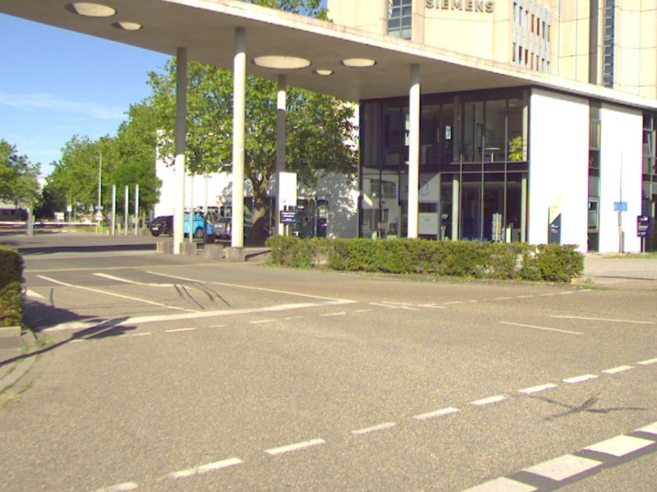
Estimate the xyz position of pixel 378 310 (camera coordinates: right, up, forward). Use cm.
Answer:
(82, -100, 1232)

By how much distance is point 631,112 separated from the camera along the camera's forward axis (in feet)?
133

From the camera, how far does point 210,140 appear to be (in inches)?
1576

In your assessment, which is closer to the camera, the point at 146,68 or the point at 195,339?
the point at 195,339

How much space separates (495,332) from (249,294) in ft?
19.8

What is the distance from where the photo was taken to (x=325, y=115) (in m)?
41.9

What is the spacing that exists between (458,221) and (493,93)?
647cm

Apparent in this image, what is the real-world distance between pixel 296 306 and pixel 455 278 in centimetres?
691

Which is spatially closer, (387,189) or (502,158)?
(502,158)

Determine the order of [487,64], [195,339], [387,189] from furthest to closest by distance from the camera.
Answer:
1. [387,189]
2. [487,64]
3. [195,339]

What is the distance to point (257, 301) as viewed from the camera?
13901 mm

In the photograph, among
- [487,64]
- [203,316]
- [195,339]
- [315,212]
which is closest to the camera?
[195,339]

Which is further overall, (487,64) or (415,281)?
(487,64)

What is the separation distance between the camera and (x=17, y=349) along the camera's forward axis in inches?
346

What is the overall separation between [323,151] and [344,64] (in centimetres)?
1215

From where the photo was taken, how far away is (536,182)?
3532 cm

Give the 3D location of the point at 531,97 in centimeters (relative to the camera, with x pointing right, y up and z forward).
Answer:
(964, 679, 3558)

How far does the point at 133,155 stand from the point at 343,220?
3222 cm

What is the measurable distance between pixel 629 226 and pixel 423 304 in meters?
31.1

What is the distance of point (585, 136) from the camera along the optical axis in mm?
37828

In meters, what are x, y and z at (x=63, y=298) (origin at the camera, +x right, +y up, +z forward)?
(-4.92, -0.94, 14.06)

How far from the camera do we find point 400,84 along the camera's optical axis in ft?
121

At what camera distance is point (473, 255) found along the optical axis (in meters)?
18.8
